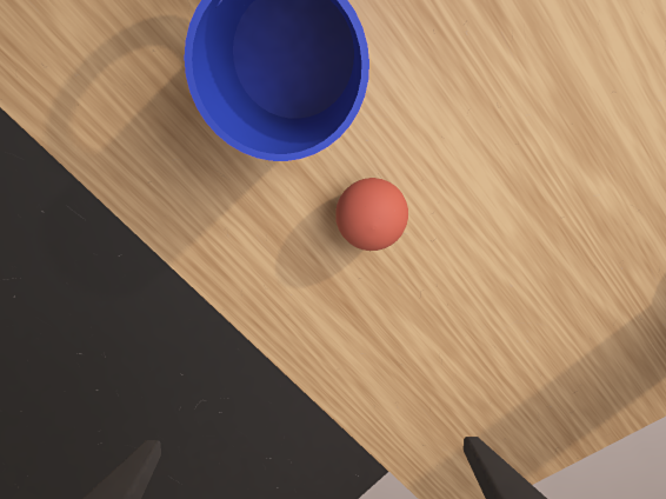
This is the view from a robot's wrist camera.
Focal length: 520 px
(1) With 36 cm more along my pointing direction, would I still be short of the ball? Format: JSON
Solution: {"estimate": false}
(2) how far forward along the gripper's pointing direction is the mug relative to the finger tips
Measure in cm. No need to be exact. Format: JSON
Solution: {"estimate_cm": 20}
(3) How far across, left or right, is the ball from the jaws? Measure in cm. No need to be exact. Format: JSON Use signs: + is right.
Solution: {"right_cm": 3}
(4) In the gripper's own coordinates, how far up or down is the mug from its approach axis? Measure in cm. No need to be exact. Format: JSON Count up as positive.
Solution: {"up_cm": 10}
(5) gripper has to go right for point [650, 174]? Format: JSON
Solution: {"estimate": true}
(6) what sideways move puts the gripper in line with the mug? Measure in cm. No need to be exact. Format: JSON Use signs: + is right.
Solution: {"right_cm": -2}
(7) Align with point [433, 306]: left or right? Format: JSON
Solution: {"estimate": "right"}
